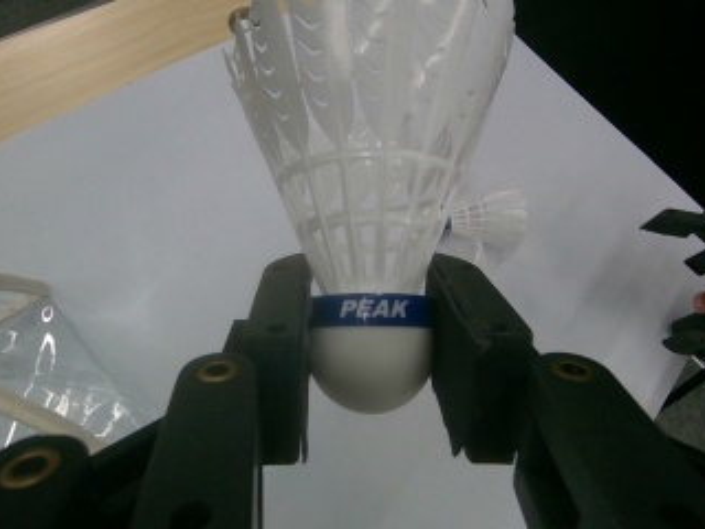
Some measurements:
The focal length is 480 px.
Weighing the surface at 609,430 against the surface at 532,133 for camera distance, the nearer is the surface at 609,430.
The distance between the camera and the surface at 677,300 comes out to 47.9 centimeters.
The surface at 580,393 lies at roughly 6.7 centimeters from the camera.
